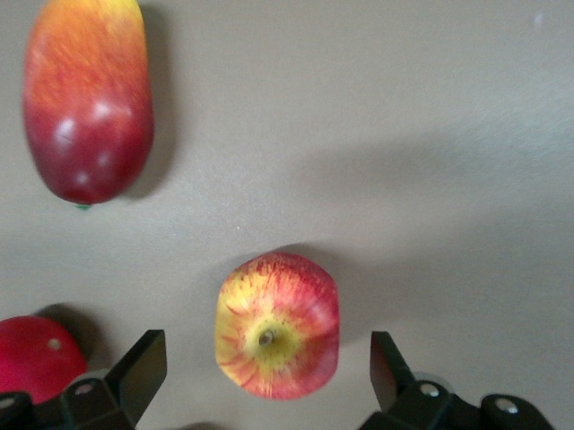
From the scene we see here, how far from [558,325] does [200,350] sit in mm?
223

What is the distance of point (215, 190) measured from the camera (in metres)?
0.22

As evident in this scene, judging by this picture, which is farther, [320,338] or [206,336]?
[206,336]

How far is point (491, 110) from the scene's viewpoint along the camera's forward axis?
199 mm

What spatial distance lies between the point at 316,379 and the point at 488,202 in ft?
0.46

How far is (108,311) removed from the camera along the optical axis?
23.6cm

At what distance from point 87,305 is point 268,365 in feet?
0.49

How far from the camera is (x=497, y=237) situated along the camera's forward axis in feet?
0.67

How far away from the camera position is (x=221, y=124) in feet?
0.71

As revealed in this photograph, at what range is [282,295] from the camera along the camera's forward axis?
0.16 metres

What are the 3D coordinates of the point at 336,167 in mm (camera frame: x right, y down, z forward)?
(29, -31, 212)

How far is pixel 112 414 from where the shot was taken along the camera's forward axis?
86 mm

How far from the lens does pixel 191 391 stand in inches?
9.25

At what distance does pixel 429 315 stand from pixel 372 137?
4.50 inches

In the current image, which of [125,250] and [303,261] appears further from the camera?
[125,250]

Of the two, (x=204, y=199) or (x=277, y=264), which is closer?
(x=277, y=264)

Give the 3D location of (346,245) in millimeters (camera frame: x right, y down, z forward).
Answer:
(35, 16, 215)
